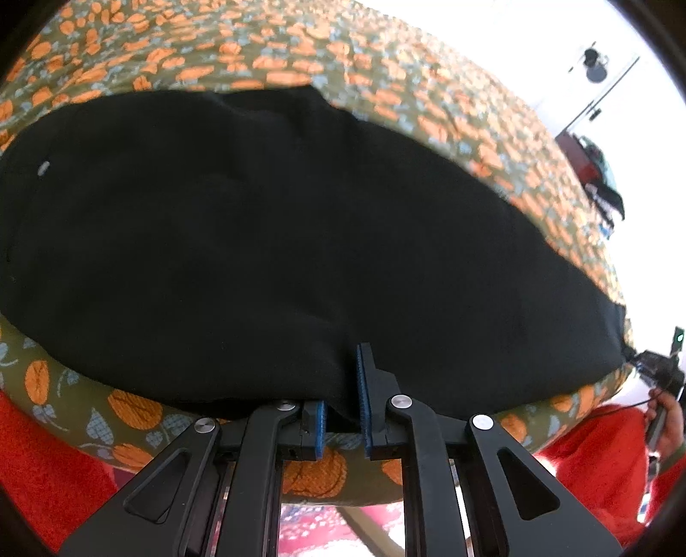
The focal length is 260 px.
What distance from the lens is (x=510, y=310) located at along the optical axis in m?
0.166

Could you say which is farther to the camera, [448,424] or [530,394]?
[530,394]

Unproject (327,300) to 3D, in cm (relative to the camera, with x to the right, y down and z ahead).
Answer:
(-0.6, 0.9, 13.1)

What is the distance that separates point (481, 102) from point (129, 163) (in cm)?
65.3

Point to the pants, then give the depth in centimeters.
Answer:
(257, 239), 13.2 centimeters

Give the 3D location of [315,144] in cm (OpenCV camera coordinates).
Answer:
(-1.7, -9.8, 16.7)

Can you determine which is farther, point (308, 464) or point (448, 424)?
point (308, 464)

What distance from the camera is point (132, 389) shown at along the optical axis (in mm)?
90

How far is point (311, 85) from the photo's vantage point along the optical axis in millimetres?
186

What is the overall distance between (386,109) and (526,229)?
20.6 cm

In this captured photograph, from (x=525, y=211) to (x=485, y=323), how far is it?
8.70 inches

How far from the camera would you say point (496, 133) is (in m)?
0.370

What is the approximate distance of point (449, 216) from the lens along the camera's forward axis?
173mm

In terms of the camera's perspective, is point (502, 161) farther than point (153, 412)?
Yes

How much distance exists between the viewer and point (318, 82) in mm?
252

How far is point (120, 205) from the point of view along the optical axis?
0.112 m

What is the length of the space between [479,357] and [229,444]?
0.146 meters

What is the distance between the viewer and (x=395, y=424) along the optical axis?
0.071m
